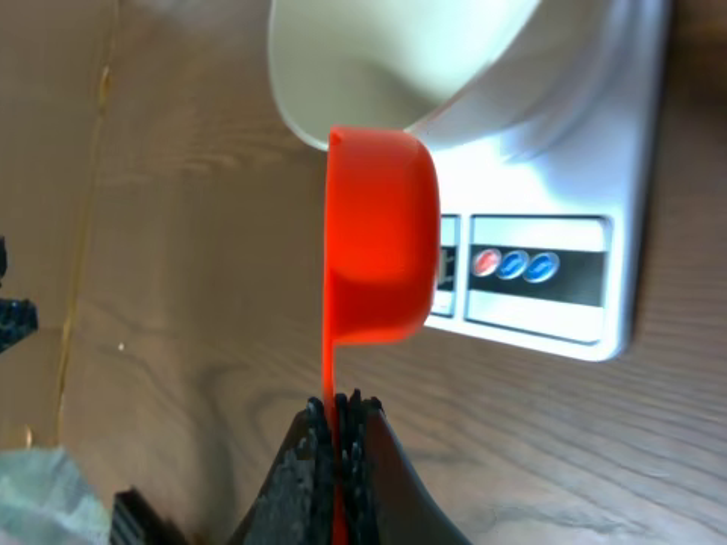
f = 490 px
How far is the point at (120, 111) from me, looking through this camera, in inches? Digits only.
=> 30
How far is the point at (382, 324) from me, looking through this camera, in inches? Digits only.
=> 4
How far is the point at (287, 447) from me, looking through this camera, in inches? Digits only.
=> 3
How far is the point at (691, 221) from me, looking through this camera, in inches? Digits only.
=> 8
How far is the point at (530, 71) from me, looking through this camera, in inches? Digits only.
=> 7
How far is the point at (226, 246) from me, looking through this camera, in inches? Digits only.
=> 19
